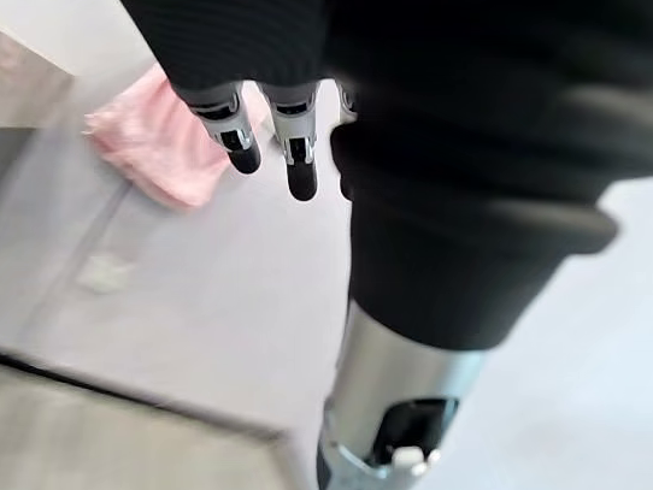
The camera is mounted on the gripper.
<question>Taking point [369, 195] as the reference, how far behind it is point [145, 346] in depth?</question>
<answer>About 38.1 in.</answer>
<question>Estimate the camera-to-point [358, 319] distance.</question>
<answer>About 4.1 in.</answer>
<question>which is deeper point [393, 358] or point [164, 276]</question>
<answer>Point [164, 276].</answer>
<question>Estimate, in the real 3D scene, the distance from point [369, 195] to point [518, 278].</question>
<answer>About 1.1 in.</answer>
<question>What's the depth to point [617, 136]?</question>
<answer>About 2.0 in.</answer>
